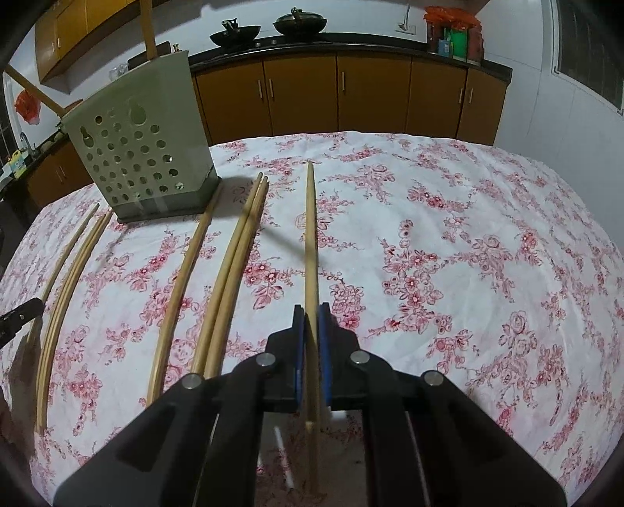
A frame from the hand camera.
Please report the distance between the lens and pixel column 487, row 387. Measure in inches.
3.6 in

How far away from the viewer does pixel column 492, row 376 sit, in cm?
9.4 cm

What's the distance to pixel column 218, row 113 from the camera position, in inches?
43.9 in

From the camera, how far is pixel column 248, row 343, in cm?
12.3 cm

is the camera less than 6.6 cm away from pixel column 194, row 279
No

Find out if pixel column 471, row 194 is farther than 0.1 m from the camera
Yes

